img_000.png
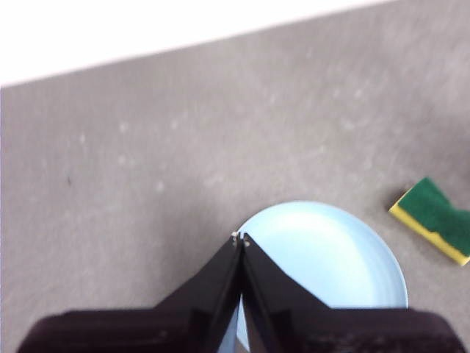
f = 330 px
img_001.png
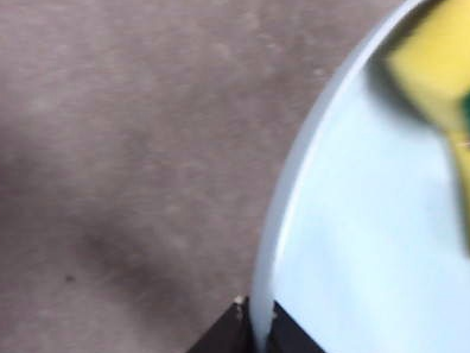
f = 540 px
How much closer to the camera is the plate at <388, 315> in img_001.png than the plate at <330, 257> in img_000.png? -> 0.244 m
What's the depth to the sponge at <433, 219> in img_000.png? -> 0.421 m
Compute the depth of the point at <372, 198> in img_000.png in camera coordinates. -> 0.470 m
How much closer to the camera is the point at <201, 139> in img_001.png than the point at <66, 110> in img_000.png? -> 0.228 m
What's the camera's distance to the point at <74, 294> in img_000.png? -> 0.380 m
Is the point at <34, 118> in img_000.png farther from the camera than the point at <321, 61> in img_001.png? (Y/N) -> Y
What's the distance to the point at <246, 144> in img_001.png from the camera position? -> 0.364 m
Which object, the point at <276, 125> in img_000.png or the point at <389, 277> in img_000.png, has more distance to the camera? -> the point at <276, 125> in img_000.png
